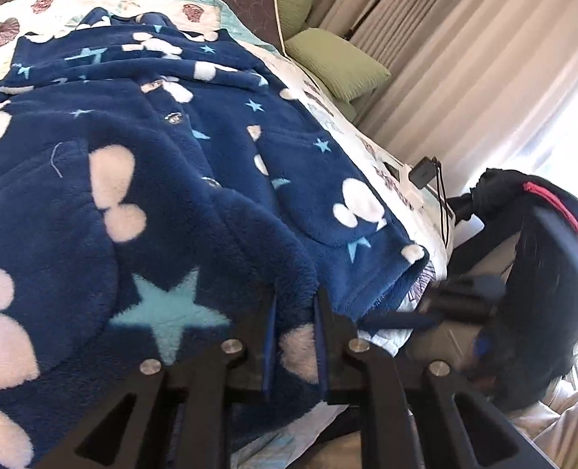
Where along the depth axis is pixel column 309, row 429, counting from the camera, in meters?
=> 0.144 m
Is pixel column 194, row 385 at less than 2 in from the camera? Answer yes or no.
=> No
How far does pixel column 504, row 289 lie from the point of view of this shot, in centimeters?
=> 13.8 cm
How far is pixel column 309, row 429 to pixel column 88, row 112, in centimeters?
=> 27.6 cm
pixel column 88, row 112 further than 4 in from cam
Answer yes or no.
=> Yes
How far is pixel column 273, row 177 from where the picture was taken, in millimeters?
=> 218 mm
